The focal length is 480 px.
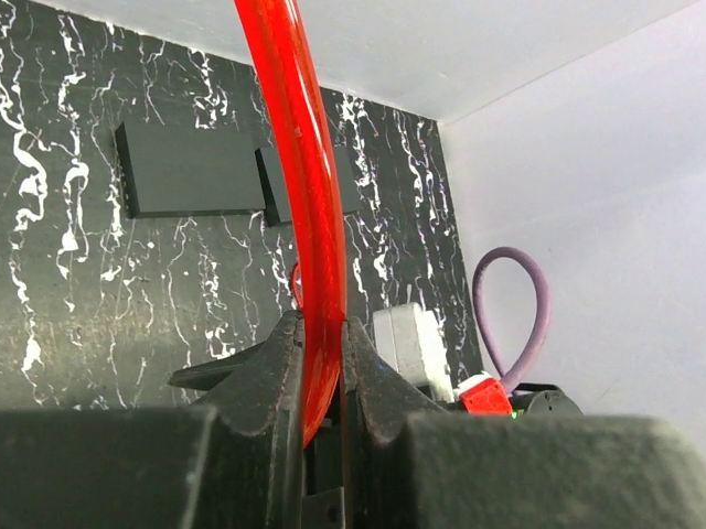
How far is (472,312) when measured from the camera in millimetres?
909

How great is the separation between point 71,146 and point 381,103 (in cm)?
53.2

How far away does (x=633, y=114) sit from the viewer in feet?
2.479

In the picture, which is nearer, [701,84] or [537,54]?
[701,84]

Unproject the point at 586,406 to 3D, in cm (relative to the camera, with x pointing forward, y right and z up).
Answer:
(81.2, 39.1, -23.8)

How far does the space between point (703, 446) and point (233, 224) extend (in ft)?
2.409

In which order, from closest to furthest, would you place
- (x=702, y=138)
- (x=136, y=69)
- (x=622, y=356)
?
(x=136, y=69) → (x=702, y=138) → (x=622, y=356)

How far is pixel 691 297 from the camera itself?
710 mm

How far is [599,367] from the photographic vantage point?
79.8 centimetres

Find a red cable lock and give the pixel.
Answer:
[301,164]

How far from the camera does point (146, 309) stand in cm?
48.7

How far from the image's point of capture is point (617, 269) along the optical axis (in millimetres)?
776

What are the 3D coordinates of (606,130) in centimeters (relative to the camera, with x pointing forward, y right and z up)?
(78.4, 40.7, 21.6)

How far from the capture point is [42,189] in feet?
1.443

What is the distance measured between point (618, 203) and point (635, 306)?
0.542ft

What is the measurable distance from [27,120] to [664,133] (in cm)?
83.2

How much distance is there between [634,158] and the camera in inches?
29.79

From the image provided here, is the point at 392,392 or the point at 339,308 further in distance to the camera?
the point at 339,308
